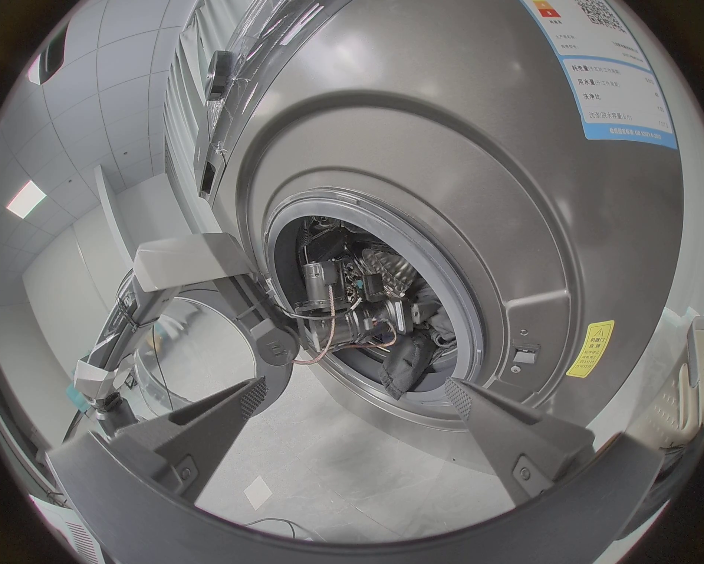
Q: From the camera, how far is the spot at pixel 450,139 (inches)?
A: 3.1 inches, roughly.
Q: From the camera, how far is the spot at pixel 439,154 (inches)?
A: 3.4 inches, roughly.
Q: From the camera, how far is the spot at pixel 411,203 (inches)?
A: 4.5 inches, roughly.
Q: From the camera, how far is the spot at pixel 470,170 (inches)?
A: 3.2 inches, roughly.
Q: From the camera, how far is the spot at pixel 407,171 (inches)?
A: 4.1 inches, roughly.
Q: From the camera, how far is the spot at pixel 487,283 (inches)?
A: 4.3 inches, roughly.
